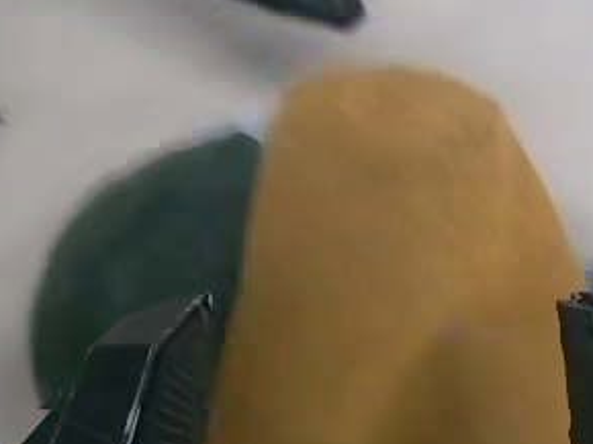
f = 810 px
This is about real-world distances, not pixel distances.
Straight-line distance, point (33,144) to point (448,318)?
Going straight from point (33,144) to point (448,318) covers 0.110 m.
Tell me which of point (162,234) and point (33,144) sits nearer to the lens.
In this photo, of point (162,234) and point (33,144), the one closer to the camera is point (162,234).
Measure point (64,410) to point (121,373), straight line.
The distance from point (64,410) to point (121,373) is 0.006 m.
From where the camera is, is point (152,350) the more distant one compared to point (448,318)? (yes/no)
No.
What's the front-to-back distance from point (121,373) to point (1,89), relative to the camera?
The additional distance from the camera to point (1,89), beyond point (121,373), is 0.116 m.
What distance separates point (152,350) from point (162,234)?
Straight-line distance, point (152,350) to point (162,234): 0.070 m.
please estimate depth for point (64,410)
Point (64,410) lies at roughly 0.071 m from the camera.
